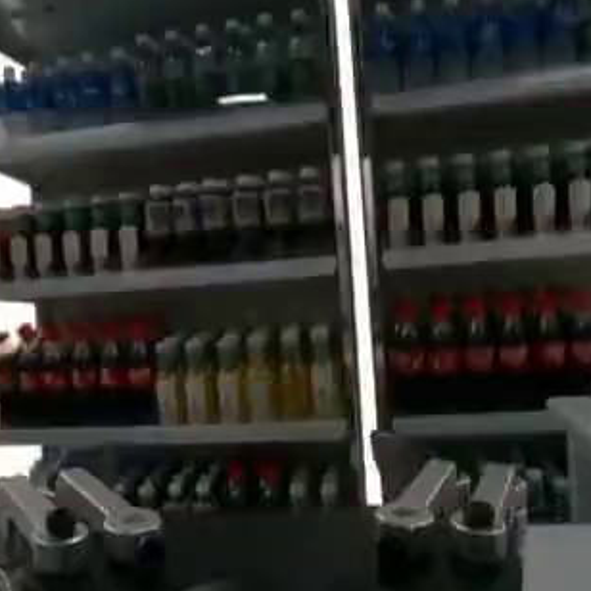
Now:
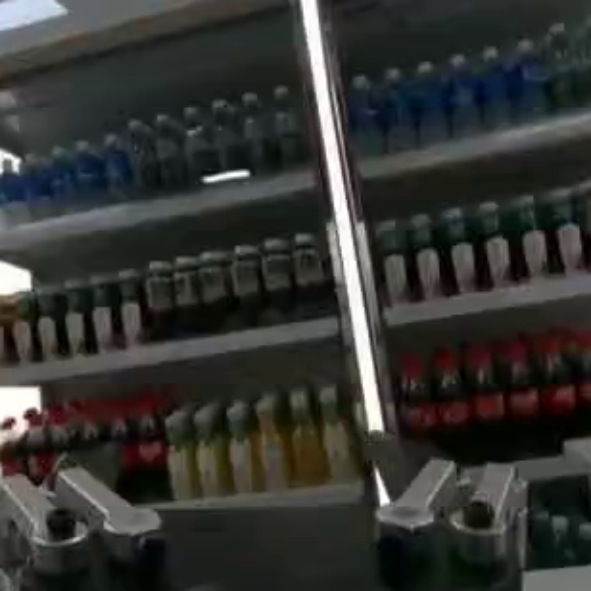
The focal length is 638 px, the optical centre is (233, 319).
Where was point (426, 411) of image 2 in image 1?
[415, 358]
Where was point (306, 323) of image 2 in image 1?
[303, 260]
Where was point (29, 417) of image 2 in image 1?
[23, 332]
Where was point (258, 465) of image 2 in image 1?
[244, 396]
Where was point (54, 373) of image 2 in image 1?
[49, 291]
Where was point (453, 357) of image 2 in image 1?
[448, 306]
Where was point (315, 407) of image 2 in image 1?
[306, 345]
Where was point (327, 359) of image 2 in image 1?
[321, 297]
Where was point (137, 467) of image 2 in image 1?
[125, 390]
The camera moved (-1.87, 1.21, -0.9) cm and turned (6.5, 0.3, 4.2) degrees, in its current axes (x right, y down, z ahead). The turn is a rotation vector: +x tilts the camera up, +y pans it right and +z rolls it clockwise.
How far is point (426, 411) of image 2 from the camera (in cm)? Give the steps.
Same point in image 1: (415, 358)
Lens distortion: small
Without the rotation = (415, 358) rotated by (-6.5, -0.3, -4.2) degrees = (419, 418)
Disparity in x = 419 - 426 = -7 px, too small to triangulate
Depth by eye ≈ 134.9 cm
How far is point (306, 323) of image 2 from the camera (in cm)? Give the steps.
Same point in image 1: (303, 260)
Lens distortion: small
Without the rotation = (303, 260) rotated by (-6.5, -0.3, -4.2) degrees = (297, 328)
Disparity in x = 297 - 306 = -9 px, too small to triangulate
Depth by eye ≈ 141.4 cm
